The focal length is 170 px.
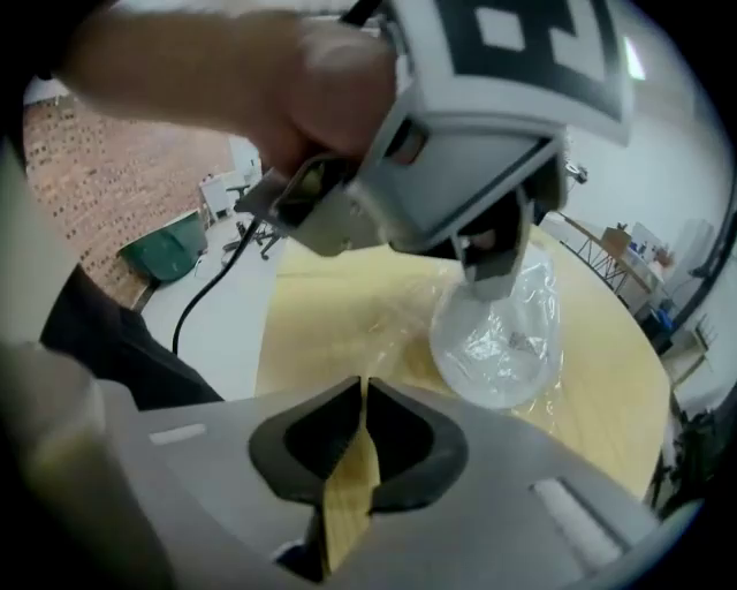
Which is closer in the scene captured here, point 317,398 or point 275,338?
point 317,398

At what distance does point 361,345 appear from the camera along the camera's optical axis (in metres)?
0.14

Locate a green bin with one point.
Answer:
(174, 246)

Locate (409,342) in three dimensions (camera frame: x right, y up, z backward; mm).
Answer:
(35, -42, -140)

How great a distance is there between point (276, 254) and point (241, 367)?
121.5 centimetres

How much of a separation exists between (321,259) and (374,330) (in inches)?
4.87

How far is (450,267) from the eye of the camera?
0.677 ft

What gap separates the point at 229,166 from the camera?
2087 mm

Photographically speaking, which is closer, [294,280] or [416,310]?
[416,310]

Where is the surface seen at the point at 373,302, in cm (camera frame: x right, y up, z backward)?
(0.7, -1.0, -17.0)

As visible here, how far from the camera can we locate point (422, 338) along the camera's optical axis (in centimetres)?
14.2

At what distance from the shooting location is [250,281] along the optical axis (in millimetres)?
1621

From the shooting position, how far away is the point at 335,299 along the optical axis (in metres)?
0.17

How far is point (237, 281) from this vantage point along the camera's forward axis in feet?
5.36

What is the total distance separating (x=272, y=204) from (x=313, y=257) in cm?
14.6

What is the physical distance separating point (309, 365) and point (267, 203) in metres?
0.11

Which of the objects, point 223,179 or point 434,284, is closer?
point 434,284

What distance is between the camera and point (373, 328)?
0.491ft
